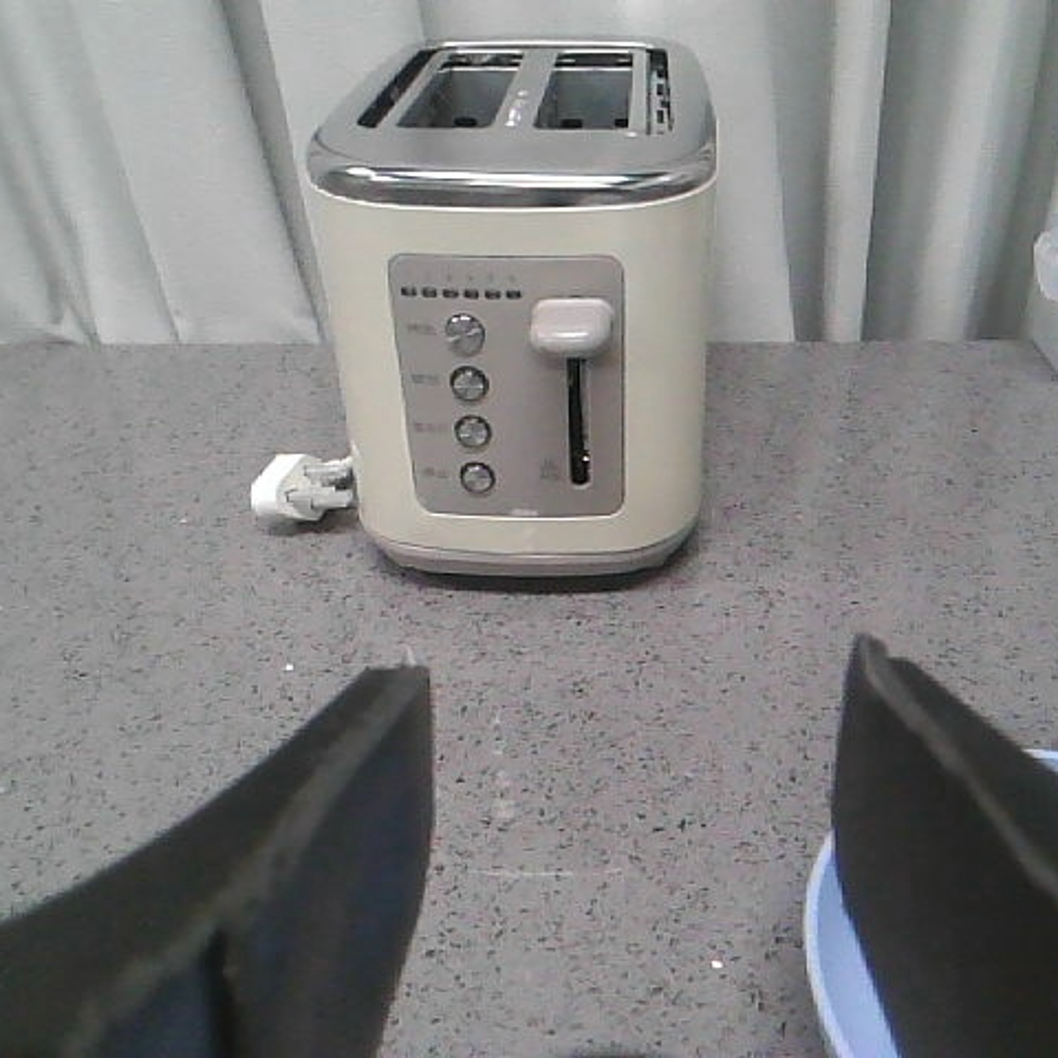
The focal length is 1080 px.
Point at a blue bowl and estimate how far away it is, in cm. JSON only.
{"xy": [832, 981], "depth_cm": 27.0}
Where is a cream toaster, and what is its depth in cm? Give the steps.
Pixel: (512, 197)
Endpoints: (329, 307), (706, 307)
Apparent span = 706 - 329 = 377 px
True span: about 14.0 cm
Distance = focal length * true span / apparent span = 1080 * 14.0 / 377 = 40.1 cm
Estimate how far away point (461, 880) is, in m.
0.34
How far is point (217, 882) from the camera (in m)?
0.07
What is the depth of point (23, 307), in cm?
66.3
